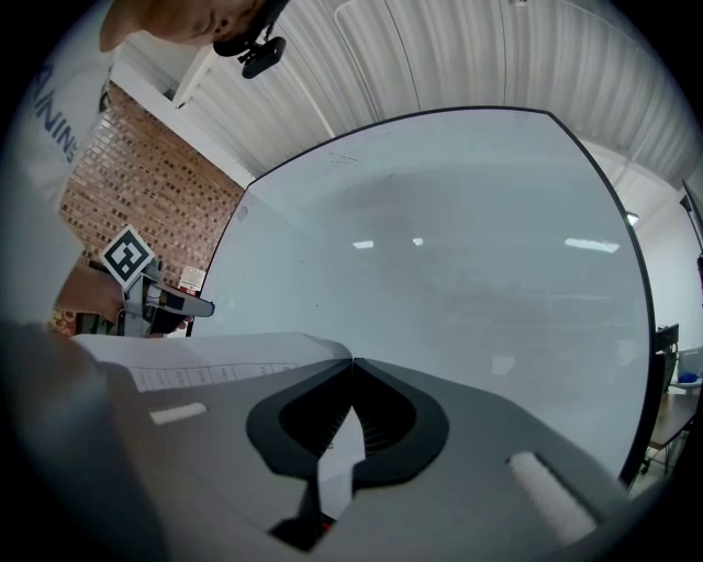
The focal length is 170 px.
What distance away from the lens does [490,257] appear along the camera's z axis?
0.158m

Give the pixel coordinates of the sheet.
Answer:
(210,359)

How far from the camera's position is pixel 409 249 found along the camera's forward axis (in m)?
0.208

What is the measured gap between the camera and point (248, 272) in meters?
0.386

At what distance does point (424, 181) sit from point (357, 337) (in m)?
0.256

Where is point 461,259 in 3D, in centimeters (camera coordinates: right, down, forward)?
(12.7, -2.2, 17.3)

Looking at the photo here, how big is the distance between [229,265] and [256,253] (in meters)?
0.177

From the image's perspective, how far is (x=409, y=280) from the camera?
0.641 feet

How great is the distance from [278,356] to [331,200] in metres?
0.308

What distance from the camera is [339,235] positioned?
274 mm

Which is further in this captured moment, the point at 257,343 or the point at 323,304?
the point at 257,343

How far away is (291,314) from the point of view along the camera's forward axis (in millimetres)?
266

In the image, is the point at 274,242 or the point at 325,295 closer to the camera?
the point at 325,295

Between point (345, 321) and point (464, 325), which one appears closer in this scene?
point (464, 325)

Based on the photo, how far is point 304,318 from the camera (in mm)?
250

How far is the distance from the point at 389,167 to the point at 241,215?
622 millimetres

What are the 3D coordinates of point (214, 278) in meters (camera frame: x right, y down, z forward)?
(-0.515, -0.001, 0.513)

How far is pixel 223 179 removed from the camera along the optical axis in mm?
1659
